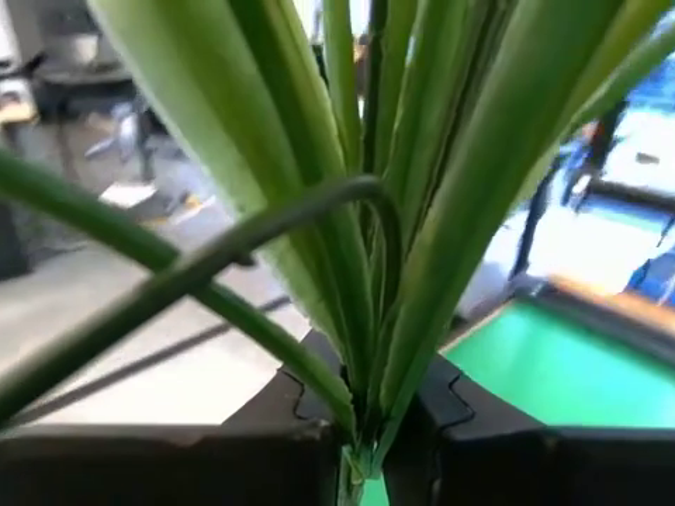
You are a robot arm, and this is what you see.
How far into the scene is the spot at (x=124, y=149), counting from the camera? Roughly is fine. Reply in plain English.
The camera is separated from the spot at (x=124, y=149) by 12 feet.
